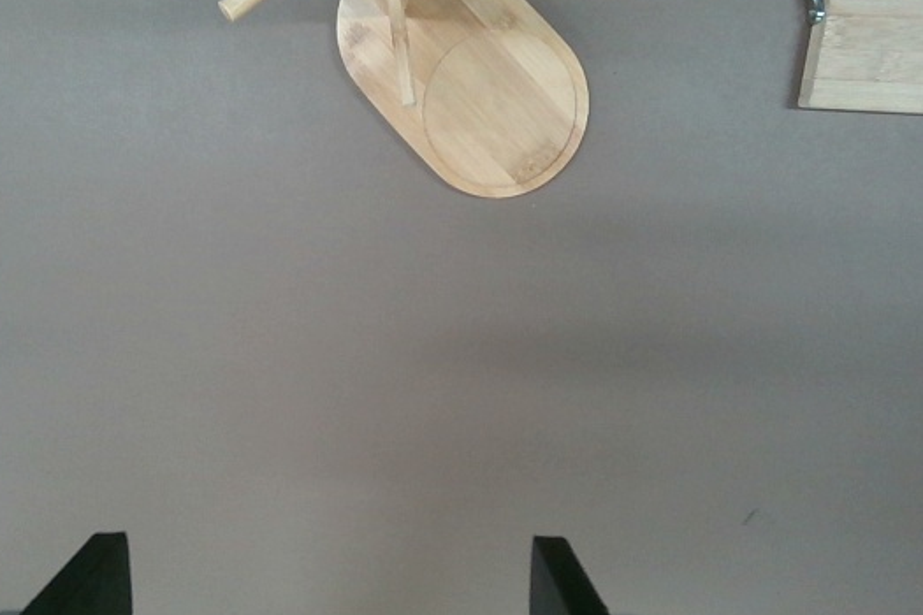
<question>Hey, is the rack at [465, 57] within 0.67 metres of your fingertips right now? Return a boolean.</question>
<answer>true</answer>
